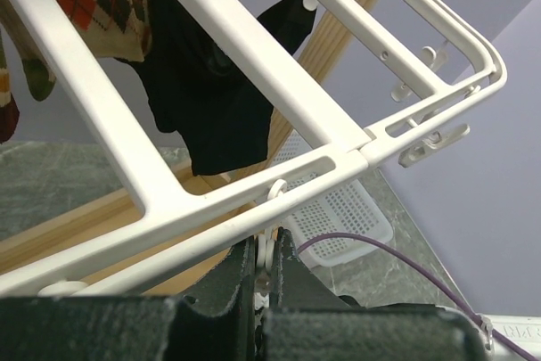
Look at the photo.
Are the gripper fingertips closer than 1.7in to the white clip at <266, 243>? Yep
